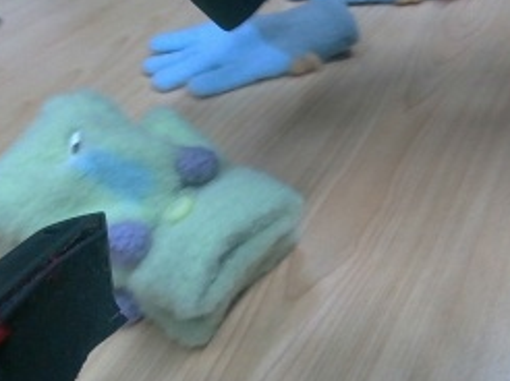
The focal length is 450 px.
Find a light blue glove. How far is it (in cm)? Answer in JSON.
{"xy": [212, 59], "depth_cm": 27.6}
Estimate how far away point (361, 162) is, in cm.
20.9
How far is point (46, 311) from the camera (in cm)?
7.2
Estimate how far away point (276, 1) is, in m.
0.35
